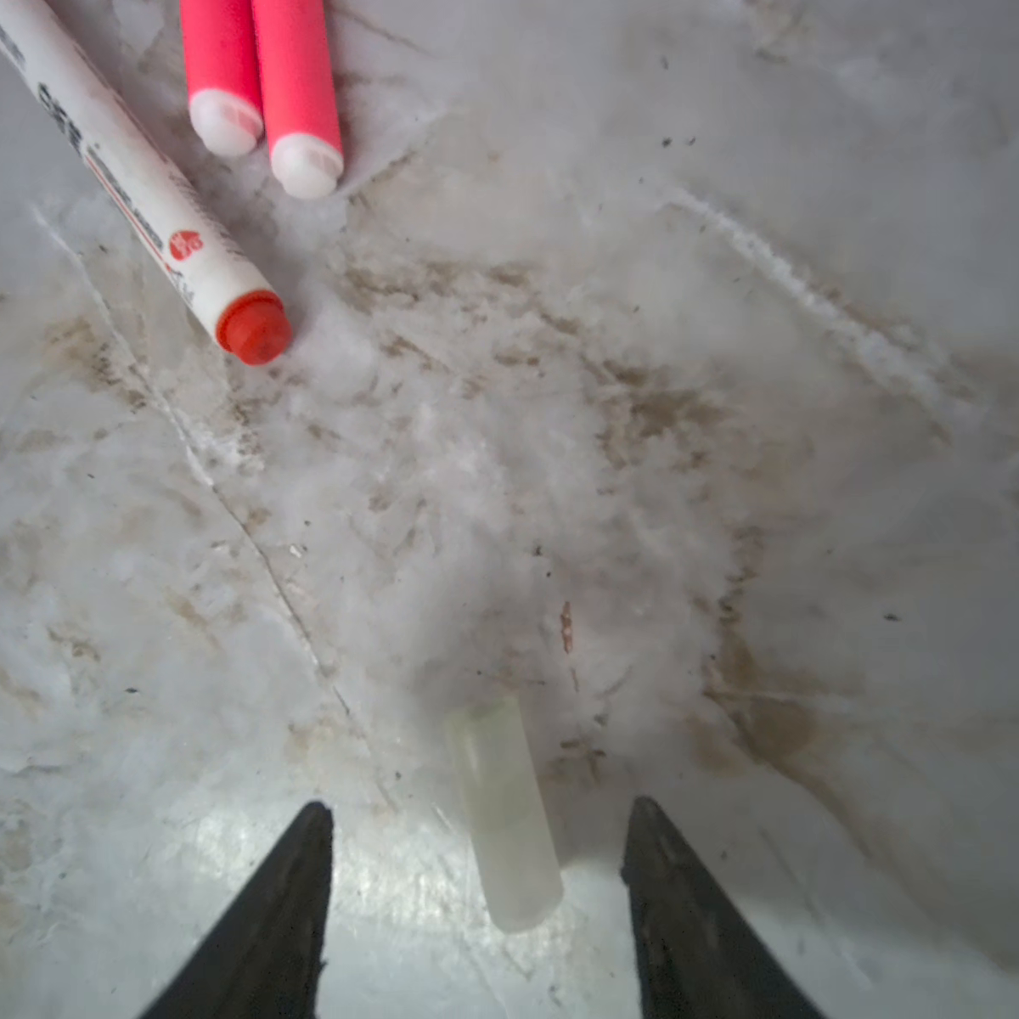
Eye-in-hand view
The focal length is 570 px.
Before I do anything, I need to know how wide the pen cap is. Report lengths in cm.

~1.7 cm

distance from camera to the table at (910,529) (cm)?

~10.4 cm

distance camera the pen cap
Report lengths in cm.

~11.7 cm

